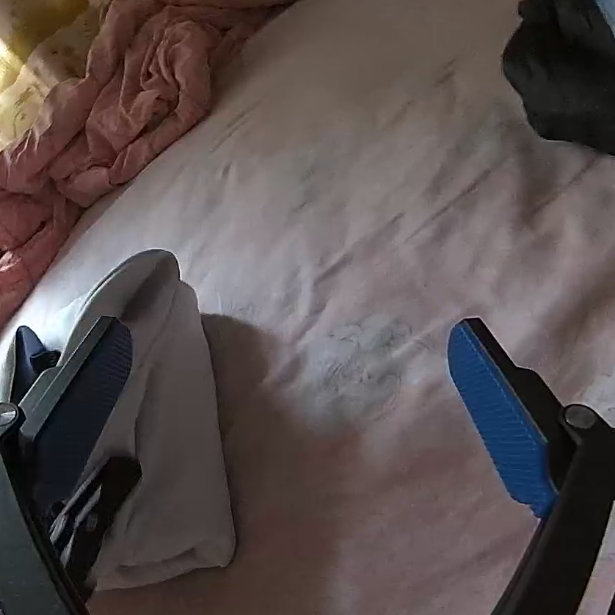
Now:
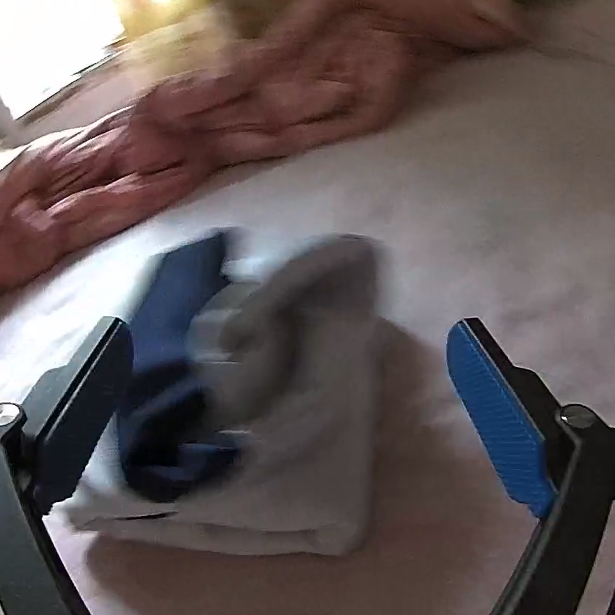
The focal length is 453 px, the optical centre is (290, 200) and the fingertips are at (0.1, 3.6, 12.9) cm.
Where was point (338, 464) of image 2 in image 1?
[197, 478]
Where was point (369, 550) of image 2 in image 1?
[244, 556]
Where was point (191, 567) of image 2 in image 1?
[129, 604]
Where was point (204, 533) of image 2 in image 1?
[120, 574]
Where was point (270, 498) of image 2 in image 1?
[148, 529]
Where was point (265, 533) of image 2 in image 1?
[162, 561]
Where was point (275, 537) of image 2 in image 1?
[171, 562]
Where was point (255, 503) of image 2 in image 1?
[138, 537]
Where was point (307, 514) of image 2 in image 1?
[185, 535]
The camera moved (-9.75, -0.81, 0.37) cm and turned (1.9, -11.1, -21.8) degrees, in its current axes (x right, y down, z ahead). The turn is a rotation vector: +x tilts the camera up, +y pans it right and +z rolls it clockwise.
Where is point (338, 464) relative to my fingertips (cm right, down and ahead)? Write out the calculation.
Same point in image 1: (197, 478)
Lens distortion: too large to triangulate
Depth ≈ 20.5 cm
Right of the camera ≈ 2.5 cm
Down from the camera ≈ 13.7 cm
Offset = (right, down, depth) − fingertips = (2.5, 13.7, 20.5) − (0.1, 3.6, 12.9) = (2.4, 10.1, 7.6) cm
Between the fingers? no
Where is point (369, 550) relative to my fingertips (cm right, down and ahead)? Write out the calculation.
Same point in image 1: (244, 556)
Lens distortion: too large to triangulate
Depth ≈ 18.0 cm
Right of the camera ≈ 4.1 cm
Down from the camera ≈ 18.2 cm
Offset = (right, down, depth) − fingertips = (4.1, 18.2, 18.0) − (0.1, 3.6, 12.9) = (4.0, 14.6, 5.1) cm
Between the fingers? no
